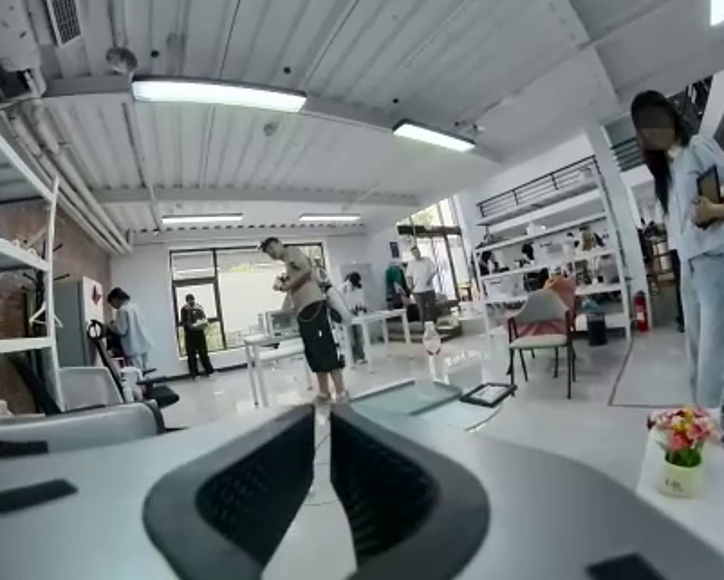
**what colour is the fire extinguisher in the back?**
The fire extinguisher is red.

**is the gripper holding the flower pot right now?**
No, the flower pot is sitting off to the right, away from the gripper.

**Depth estimate for point x=213, y=277, please. Measure in feet.**
15.7

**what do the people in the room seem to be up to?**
Standing around working in a shared workspace

**What's the z-distance of point x=461, y=158 from the camera? Measure in feet.**
13.0

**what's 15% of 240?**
36

**Farther one, point x=255, y=295 or the tray seen at x=408, y=400?**
point x=255, y=295

**Which would the camera see as farther away: point x=376, y=127 or point x=94, y=277?**
point x=94, y=277

